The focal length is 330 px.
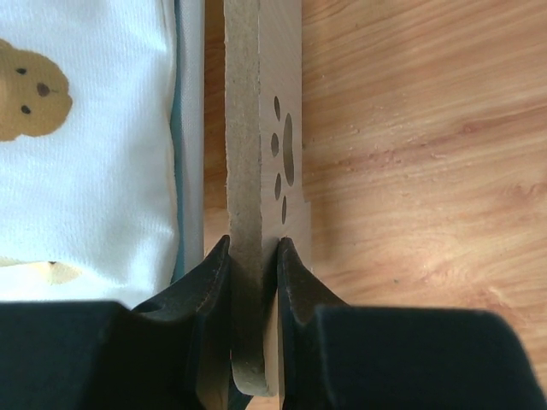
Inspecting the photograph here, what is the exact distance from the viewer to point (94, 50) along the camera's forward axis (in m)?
0.182

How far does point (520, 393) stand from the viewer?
1.12 inches

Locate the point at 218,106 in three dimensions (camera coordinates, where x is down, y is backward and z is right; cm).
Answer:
(-8.5, -29.2, -4.6)

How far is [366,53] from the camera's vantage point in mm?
256

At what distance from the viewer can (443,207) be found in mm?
258

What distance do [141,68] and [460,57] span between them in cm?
22.0

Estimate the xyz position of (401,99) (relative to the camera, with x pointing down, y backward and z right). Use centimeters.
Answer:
(-7.9, -25.4, 10.0)

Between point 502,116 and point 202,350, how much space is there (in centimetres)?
26.9

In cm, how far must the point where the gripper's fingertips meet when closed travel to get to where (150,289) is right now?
8.0

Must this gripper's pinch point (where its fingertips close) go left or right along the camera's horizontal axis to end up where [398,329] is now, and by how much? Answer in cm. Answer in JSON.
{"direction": "right", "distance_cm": 1.9}

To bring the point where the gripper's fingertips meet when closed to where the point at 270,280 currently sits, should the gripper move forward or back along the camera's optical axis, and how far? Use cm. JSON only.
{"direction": "back", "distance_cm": 2.6}

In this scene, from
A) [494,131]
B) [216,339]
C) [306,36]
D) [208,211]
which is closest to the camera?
[216,339]

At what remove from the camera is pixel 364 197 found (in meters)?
0.272

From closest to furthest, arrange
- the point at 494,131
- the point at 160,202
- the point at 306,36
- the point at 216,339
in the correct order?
the point at 216,339, the point at 160,202, the point at 494,131, the point at 306,36

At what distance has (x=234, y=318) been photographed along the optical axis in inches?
4.23

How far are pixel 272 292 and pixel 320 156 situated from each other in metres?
0.172

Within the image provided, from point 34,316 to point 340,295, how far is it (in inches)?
11.00

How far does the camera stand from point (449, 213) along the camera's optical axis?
257 mm

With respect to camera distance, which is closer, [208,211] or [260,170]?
[260,170]

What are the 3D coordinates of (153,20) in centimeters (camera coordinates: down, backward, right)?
(-10.4, -18.8, -6.7)

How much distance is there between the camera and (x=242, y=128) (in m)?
0.112

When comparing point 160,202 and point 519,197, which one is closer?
point 160,202

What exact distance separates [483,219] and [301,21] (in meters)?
0.207

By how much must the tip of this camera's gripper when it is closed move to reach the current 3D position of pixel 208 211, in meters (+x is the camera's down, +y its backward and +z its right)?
(-0.011, -0.161, -0.052)

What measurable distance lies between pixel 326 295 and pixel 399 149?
0.206 meters

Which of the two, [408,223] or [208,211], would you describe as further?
[208,211]

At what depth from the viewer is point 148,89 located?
18.6 centimetres
